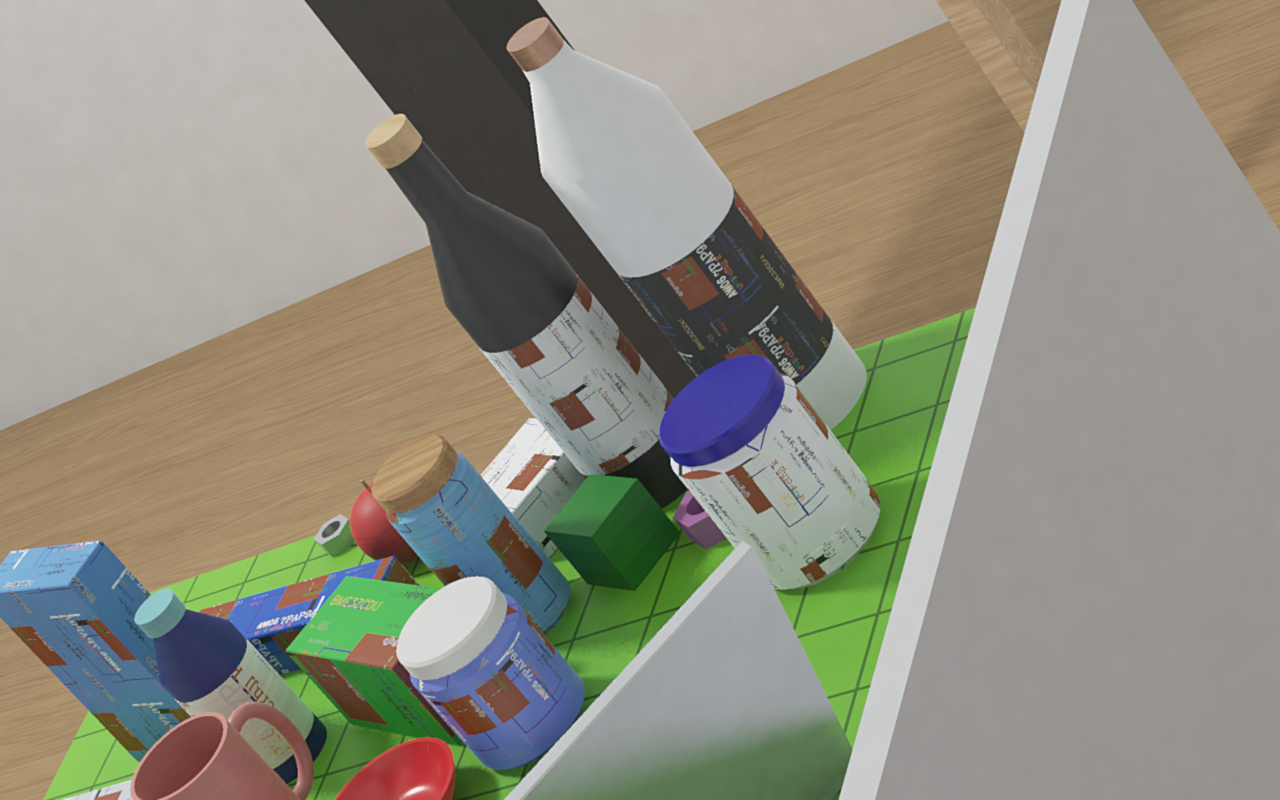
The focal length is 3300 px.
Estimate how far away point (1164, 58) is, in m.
1.90
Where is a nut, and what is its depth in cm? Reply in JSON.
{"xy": [335, 536], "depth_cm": 229.4}
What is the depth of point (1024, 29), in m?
4.38
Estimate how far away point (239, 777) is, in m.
1.96
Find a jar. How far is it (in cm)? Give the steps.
Position in the image: (769, 471)
Edge pixels: (696, 377), (843, 567)
Span in pixels = √((843 - 696)² + (567 - 377)²) = 240 px
True span ≈ 13.9 cm
Depth = focal length · true span / span in pixels = 3300 · 13.9 / 240 = 191.1 cm
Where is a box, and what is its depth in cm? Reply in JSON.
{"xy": [91, 636], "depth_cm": 213.9}
